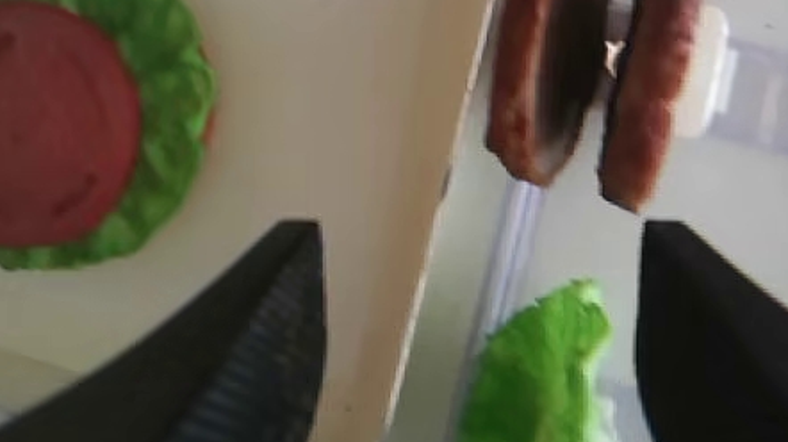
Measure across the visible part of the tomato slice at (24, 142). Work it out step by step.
True span: about 8.3 cm
Edge pixels: (24, 0), (24, 246)
Apparent span = 246 - 0 = 246 px
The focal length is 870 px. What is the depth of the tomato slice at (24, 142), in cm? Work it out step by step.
Distance from the camera = focal length * true span / apparent span = 870 * 8.3 / 246 = 29.4 cm
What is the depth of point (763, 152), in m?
0.301
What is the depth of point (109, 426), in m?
0.070
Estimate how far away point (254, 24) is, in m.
0.318
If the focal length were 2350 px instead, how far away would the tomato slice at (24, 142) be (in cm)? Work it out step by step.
Distance from the camera = focal length * true span / apparent span = 2350 * 8.3 / 246 = 79.3 cm
